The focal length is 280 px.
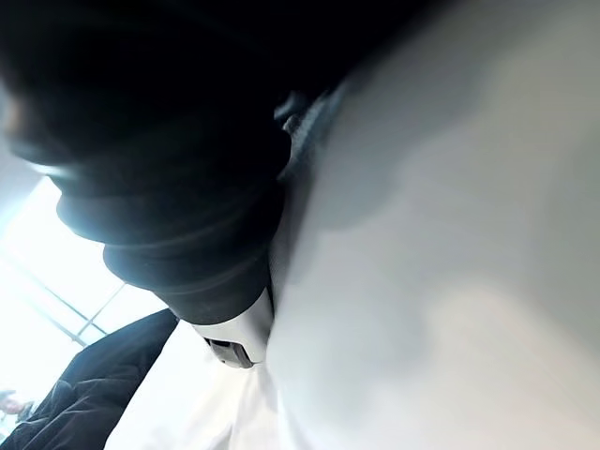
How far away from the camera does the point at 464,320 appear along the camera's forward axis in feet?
0.234

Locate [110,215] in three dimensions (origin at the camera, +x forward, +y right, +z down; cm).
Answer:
(6.9, -4.5, -0.5)

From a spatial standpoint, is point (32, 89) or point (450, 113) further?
point (450, 113)

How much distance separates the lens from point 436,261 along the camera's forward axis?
77 millimetres

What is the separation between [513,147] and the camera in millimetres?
68

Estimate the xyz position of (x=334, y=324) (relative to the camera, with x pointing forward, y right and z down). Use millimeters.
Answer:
(94, 14, 29)

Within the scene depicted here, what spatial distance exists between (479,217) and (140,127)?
0.274 ft

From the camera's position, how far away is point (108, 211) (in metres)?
0.074

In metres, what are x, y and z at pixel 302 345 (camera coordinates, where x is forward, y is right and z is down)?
(0.093, 0.003, 0.036)

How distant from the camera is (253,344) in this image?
0.299 feet

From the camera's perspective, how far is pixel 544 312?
0.061 meters

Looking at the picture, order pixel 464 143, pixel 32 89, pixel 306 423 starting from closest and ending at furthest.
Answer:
pixel 32 89 → pixel 464 143 → pixel 306 423

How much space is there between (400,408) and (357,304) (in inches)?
1.21

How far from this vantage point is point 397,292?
8.2cm

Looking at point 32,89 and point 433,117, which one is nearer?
point 32,89

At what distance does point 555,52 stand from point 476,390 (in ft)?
0.264

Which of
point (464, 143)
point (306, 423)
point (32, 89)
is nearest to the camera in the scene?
point (32, 89)

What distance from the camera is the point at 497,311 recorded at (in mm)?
67

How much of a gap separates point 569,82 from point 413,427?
0.093m

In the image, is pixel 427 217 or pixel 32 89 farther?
pixel 427 217

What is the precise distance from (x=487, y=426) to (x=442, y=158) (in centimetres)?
6.7

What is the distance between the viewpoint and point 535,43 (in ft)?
0.212

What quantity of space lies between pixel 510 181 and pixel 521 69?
2.7cm
